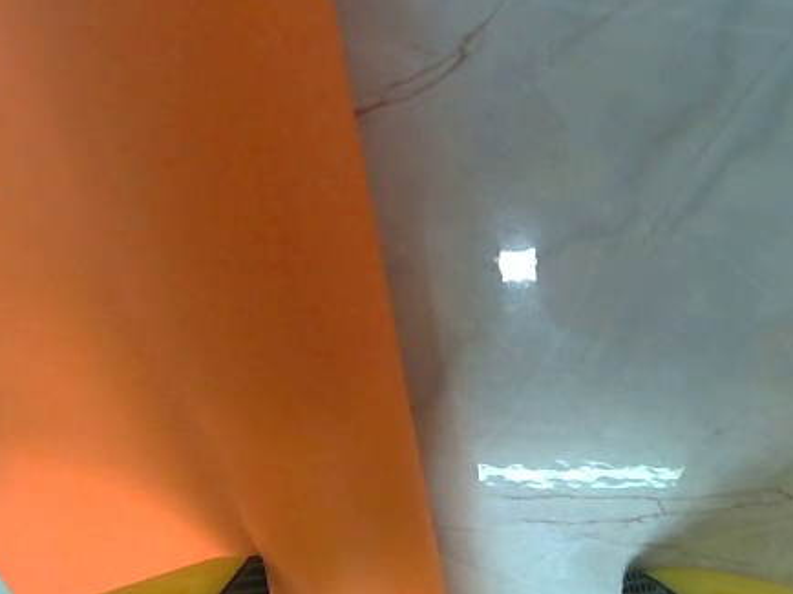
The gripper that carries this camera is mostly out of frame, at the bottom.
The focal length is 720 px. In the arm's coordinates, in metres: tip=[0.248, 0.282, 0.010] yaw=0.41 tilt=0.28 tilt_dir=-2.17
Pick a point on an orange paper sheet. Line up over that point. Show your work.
Orange paper sheet: pixel (134, 368)
Spot straight below the gripper: (461, 570)
Gap right in the image ~ -0.038 m
Gap up in the image ~ 0.032 m
Image right, in the arm's axes = (cos(yaw), sin(yaw)) = (cos(0.41), sin(0.41)) = (0.917, 0.399)
Image up, in the arm's axes = (-sin(yaw), cos(yaw)) = (-0.399, 0.917)
Move = gap right * image right + gap up * image up = -0.038 * (0.917, 0.399) + 0.032 * (-0.399, 0.917) = (-0.048, 0.014) m
Goal = tip + move = (0.248, 0.282) + (-0.048, 0.014) = (0.200, 0.296) m
Length of the move = sqrt((-0.048)**2 + 0.014**2) = 0.050 m
Lined up to begin with (within 0.02 m)? 0.050 >= 0.02, so no
